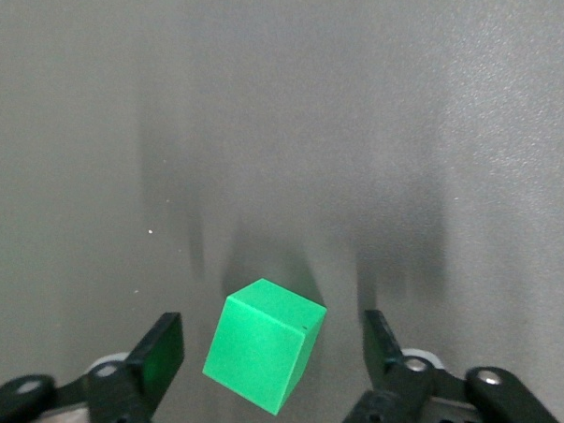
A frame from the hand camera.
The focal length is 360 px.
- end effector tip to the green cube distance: 2.9 cm
